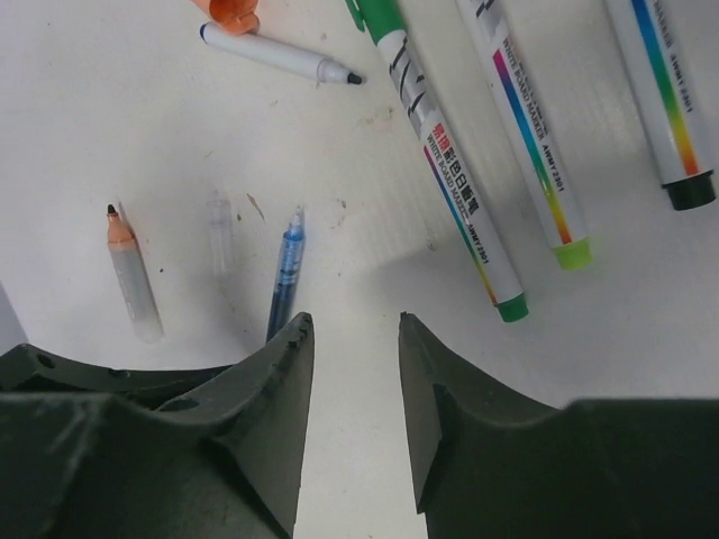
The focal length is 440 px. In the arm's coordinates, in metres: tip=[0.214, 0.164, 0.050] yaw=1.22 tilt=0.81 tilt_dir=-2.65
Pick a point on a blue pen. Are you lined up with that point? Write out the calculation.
Blue pen: at (293, 238)
Where the gripper would land if it went straight down: (408, 293)
Gap right in the image ≈ -0.063 m
Gap up in the image ≈ 0.011 m
Image right, in the arm's axes = (cos(yaw), sin(yaw)) = (cos(1.22), sin(1.22)) = (0.344, 0.939)
Image up, in the arm's axes = (-sin(yaw), cos(yaw)) = (-0.939, 0.344)
Move = gap right * image right + gap up * image up = -0.063 * (0.344, 0.939) + 0.011 * (-0.939, 0.344) = (-0.032, -0.055) m
Target = tip + move = (0.214, 0.164) + (-0.032, -0.055) = (0.182, 0.109) m
Length of the move = sqrt((-0.032)^2 + (-0.055)^2) = 0.064 m
Lined up (within 0.02 m)? 0.064 >= 0.02, so no
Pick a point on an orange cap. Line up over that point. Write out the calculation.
Orange cap: at (236, 16)
Where the gripper would land if it went straight down: (408, 293)
Gap right in the image ≈ -0.079 m
Gap up in the image ≈ 0.103 m
Image right, in the arm's axes = (cos(yaw), sin(yaw)) = (cos(1.22), sin(1.22)) = (0.344, 0.939)
Image up, in the arm's axes = (-sin(yaw), cos(yaw)) = (-0.939, 0.344)
Move = gap right * image right + gap up * image up = -0.079 * (0.344, 0.939) + 0.103 * (-0.939, 0.344) = (-0.124, -0.039) m
Target = tip + move = (0.214, 0.164) + (-0.124, -0.039) = (0.090, 0.125) m
Length of the move = sqrt((-0.124)^2 + (-0.039)^2) = 0.130 m
Already lined up (within 0.02 m)? 0.130 >= 0.02, so no
